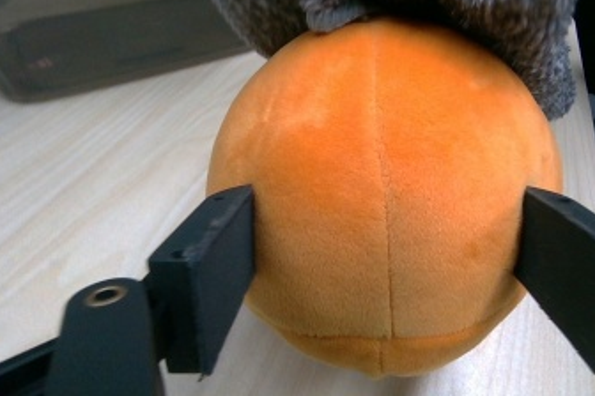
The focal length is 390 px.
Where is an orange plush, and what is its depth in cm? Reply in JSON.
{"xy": [385, 138], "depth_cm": 7.6}
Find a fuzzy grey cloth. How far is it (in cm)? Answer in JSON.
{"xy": [509, 7], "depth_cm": 9.4}
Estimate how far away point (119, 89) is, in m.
0.262
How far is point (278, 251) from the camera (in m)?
0.083
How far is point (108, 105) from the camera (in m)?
0.251
